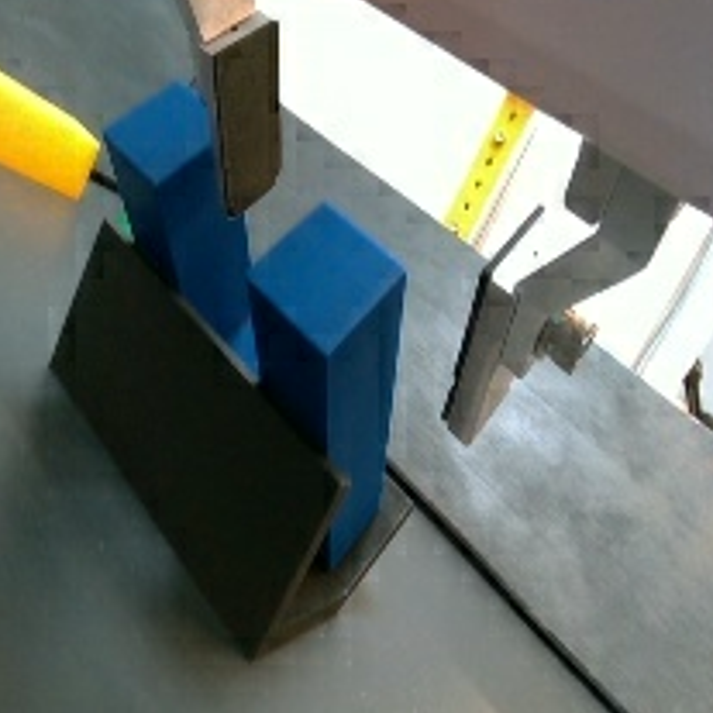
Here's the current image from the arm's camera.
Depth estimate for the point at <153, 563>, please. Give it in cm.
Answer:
15.5 centimeters
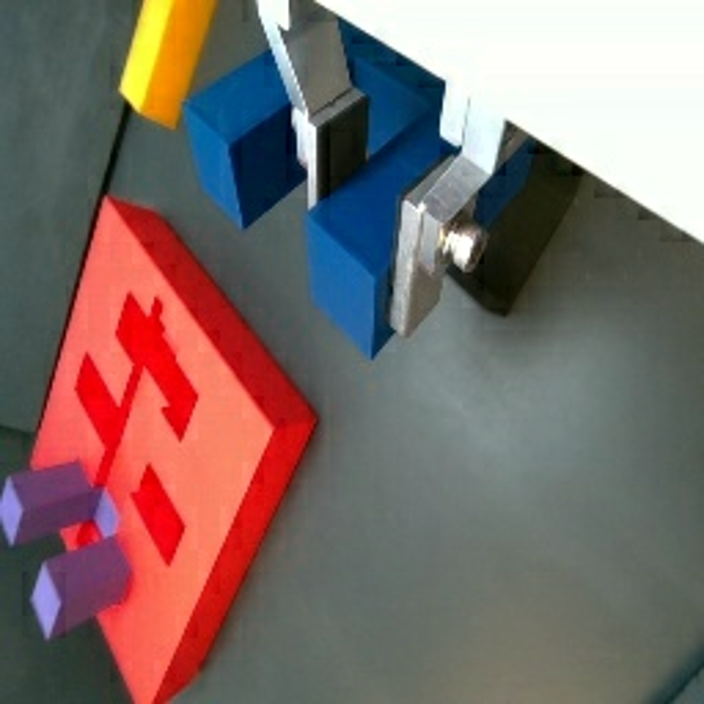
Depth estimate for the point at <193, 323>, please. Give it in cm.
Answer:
30.7 centimeters
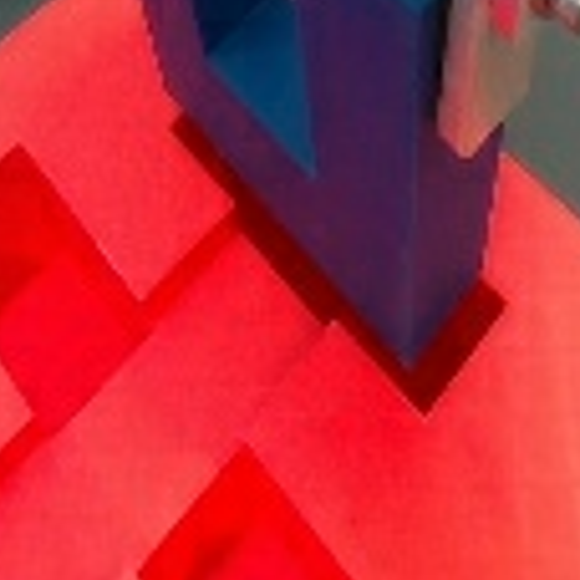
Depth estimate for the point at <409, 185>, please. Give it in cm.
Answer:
15.0 centimeters
